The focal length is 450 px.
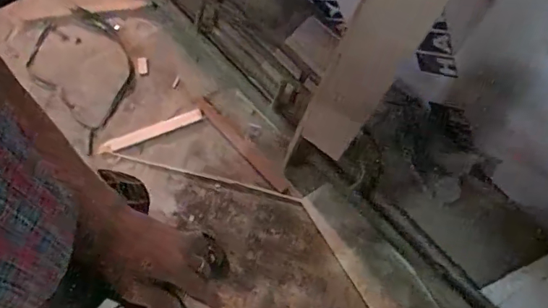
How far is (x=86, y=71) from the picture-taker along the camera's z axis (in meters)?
1.589

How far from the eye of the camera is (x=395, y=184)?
1515mm

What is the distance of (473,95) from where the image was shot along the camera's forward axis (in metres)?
1.228

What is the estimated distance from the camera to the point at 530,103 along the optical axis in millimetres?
1128

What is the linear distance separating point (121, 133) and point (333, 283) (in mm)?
807

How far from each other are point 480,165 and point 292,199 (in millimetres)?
565

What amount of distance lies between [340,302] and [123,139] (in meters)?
0.839

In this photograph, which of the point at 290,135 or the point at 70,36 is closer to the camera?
the point at 290,135

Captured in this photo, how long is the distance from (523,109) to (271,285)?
0.850 meters

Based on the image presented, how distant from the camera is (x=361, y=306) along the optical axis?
1.341 m

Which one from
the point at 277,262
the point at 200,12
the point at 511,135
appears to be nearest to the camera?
the point at 511,135

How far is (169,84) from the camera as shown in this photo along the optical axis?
1.540 meters

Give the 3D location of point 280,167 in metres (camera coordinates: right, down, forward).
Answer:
(0.019, 0.042, 1.408)

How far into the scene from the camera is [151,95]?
1.545 metres

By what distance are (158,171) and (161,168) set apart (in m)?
0.013

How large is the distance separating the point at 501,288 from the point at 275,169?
74.4 cm

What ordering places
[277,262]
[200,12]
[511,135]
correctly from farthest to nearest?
[200,12] > [277,262] > [511,135]

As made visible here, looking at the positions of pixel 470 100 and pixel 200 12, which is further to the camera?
pixel 200 12

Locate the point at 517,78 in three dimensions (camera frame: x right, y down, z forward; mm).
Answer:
(598, -185, 1105)

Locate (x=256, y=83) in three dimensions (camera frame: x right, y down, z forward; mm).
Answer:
(-57, -228, 1458)

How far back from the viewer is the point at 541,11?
0.935 m

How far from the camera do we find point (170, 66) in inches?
60.90

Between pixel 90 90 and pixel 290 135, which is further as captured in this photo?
pixel 90 90
